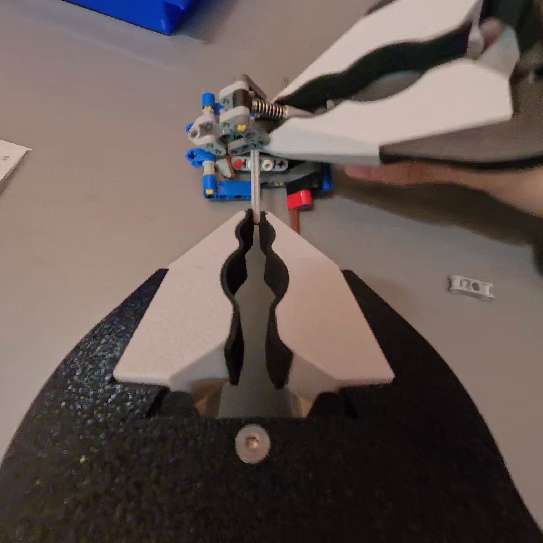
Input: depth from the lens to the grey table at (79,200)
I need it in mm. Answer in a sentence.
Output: The depth at the grey table at (79,200) is 156 mm.
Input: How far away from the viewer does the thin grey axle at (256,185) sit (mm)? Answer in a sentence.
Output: Measured from the camera, the thin grey axle at (256,185) is 141 mm away.
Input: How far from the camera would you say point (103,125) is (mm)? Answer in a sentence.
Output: Point (103,125) lies at roughly 169 mm from the camera.
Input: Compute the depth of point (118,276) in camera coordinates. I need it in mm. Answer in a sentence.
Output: The distance from the camera to point (118,276) is 149 mm.
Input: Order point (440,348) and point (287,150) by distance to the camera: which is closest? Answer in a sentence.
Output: Comparing how far point (440,348) and point (287,150) are from the camera, the nearer is point (287,150).
